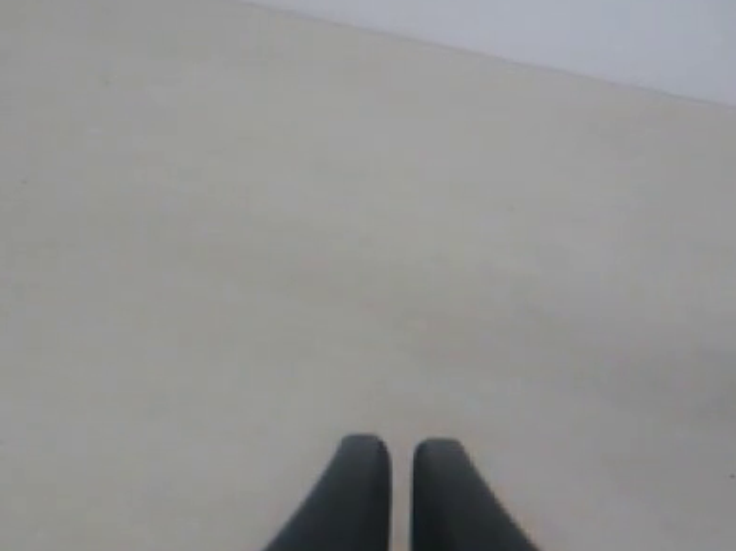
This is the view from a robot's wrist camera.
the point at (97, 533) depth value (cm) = 30.0
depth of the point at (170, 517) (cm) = 30.8
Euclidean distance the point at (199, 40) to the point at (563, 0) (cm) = 24.9
